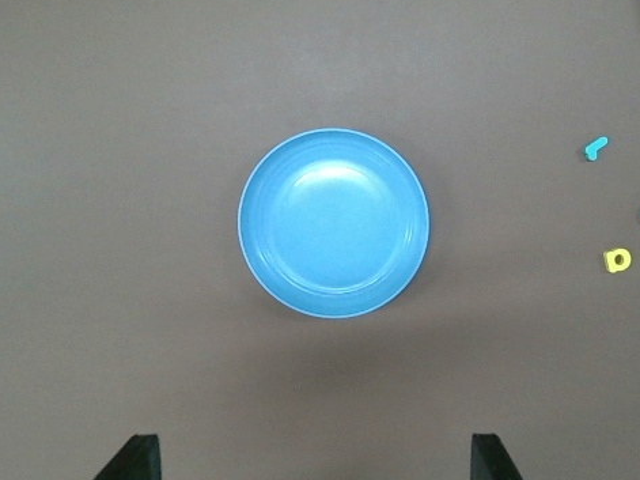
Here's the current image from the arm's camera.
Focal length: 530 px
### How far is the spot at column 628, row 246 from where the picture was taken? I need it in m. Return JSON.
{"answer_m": 0.546}

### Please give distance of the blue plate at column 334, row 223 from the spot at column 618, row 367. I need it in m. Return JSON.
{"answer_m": 0.354}

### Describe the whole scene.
A round blue plate sits near the middle of a plain grey-brown surface. Two small letter-like pieces, one teal and one yellow, lie to its right. Two dark gripper fingers show at the bottom edge.

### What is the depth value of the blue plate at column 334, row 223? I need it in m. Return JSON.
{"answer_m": 0.560}

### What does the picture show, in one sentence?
The picture shows a blue plate on a grey-brown surface with two small colourful pieces to its right and dark gripper fingers at the bottom.

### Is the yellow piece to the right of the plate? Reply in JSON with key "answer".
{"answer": "yes"}

